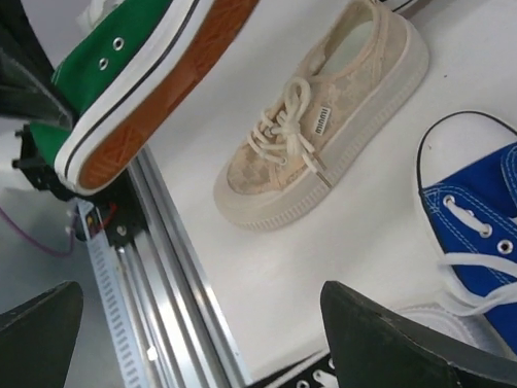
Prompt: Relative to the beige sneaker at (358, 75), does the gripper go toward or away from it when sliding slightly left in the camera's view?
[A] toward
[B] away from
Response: [B] away from

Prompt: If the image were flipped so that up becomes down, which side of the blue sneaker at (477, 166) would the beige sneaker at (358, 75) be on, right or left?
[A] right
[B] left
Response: [B] left

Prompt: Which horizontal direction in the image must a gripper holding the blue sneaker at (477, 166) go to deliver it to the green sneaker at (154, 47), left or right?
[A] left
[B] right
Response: [A] left

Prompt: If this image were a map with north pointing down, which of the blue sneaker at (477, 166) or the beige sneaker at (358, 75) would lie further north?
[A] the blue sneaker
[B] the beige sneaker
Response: [A] the blue sneaker

